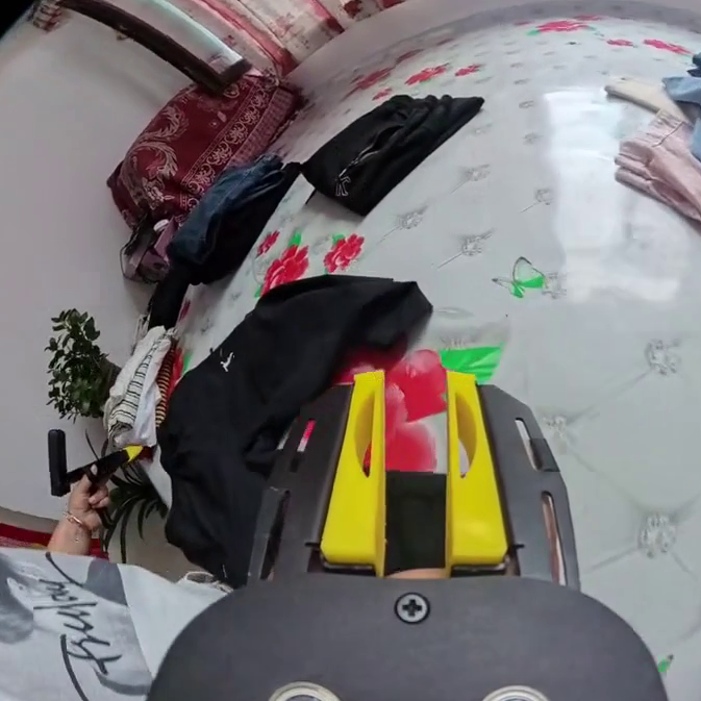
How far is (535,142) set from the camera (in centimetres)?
35.7

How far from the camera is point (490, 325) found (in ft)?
0.974

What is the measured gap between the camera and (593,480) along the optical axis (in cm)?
17.5

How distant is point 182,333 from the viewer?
1.020 meters

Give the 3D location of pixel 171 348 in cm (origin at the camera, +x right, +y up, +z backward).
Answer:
(-67.4, 2.1, -99.6)

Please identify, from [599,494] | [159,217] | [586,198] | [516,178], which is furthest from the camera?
[159,217]

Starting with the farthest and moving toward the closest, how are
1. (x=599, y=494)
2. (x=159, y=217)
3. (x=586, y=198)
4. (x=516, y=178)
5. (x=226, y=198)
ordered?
(x=159, y=217) → (x=226, y=198) → (x=516, y=178) → (x=586, y=198) → (x=599, y=494)

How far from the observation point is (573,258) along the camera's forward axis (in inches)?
10.24

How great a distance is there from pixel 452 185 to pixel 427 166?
107 millimetres

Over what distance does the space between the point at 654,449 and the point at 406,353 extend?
0.947 ft

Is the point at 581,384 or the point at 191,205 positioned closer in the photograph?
the point at 581,384

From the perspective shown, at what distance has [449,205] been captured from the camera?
16.31 inches

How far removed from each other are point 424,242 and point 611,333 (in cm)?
29.0

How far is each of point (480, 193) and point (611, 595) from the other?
1.728 ft

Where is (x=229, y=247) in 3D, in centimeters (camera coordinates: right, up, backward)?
(-36.6, 30.9, -81.9)

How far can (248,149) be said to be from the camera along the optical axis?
138.3 centimetres

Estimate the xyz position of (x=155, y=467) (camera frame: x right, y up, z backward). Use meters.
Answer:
(-0.665, -0.361, -0.814)

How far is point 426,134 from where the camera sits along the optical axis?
49.5 cm

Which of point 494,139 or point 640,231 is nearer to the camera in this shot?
point 640,231

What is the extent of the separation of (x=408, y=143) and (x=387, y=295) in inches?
15.03

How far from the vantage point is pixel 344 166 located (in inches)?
21.93

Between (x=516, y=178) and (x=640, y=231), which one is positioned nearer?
(x=640, y=231)

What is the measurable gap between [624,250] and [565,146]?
24.0 centimetres
